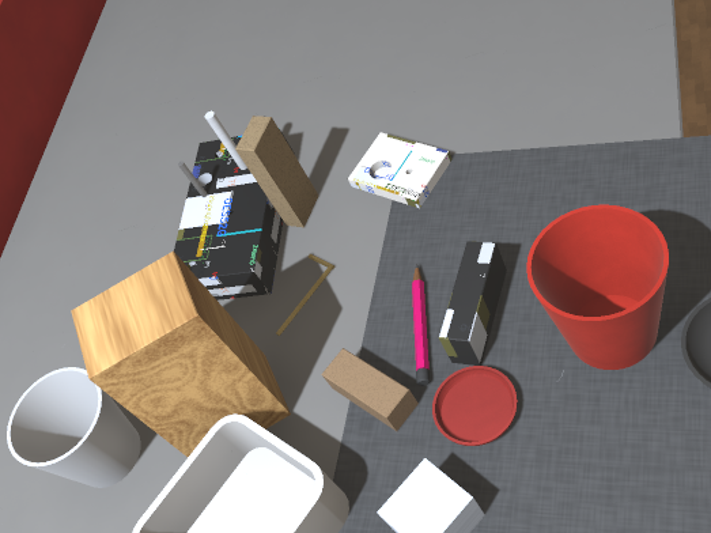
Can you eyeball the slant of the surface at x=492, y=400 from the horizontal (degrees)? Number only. 0
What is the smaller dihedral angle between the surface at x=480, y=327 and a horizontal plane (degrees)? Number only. 89
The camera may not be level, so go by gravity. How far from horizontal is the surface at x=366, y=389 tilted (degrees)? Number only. 0
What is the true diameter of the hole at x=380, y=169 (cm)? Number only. 2.1
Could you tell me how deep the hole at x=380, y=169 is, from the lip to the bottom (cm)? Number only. 0.9
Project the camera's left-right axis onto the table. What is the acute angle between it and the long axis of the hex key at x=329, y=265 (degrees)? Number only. 51
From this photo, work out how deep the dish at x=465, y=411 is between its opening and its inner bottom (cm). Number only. 0.7
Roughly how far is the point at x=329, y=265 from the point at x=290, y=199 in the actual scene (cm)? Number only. 6.8
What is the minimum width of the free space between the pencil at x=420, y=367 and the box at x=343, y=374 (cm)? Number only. 1.1
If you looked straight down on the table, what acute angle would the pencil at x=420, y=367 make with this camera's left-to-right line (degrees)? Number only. 90
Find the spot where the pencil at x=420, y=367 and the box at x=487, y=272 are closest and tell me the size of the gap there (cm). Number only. 1.7
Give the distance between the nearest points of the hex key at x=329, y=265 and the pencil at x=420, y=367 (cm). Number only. 7.5
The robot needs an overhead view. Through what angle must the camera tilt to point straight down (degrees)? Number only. 40
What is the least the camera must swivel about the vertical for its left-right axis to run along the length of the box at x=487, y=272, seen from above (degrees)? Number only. 72
